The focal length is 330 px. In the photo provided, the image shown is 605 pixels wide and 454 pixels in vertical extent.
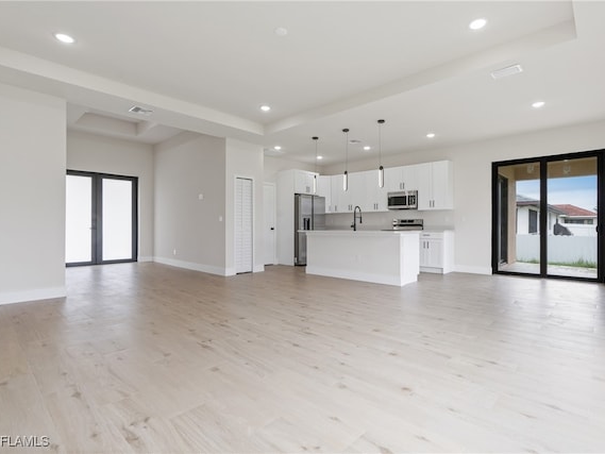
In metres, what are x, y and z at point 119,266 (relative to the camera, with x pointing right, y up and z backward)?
(-4.43, -0.96, -8.11)

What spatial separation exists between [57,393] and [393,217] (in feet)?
24.0

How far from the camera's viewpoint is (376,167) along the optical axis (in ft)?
28.0

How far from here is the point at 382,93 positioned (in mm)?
4495

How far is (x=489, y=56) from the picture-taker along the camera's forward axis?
350 cm

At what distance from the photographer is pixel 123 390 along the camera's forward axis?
2.06 metres

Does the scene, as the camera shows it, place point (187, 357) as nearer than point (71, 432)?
No

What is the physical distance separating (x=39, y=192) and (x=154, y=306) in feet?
7.51

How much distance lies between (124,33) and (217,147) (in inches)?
139

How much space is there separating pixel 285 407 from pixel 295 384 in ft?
0.90

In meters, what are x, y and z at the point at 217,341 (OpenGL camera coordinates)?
(-0.74, -1.01, -2.90)

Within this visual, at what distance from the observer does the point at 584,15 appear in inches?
105

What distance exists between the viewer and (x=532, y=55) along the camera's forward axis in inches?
130

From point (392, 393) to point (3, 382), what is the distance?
2498 millimetres

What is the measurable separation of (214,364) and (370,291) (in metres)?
2.99

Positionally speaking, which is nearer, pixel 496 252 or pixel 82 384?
pixel 82 384

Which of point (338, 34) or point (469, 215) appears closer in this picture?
point (338, 34)

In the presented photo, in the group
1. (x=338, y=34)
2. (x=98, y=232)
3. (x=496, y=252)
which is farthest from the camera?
(x=98, y=232)

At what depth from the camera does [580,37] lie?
2957 mm

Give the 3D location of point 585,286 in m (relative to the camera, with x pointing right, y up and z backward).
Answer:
(4.62, -0.97, -5.11)

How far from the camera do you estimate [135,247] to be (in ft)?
29.4

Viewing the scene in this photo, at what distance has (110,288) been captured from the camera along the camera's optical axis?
5355 mm

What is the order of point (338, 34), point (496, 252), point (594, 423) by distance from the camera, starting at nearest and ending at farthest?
point (594, 423)
point (338, 34)
point (496, 252)
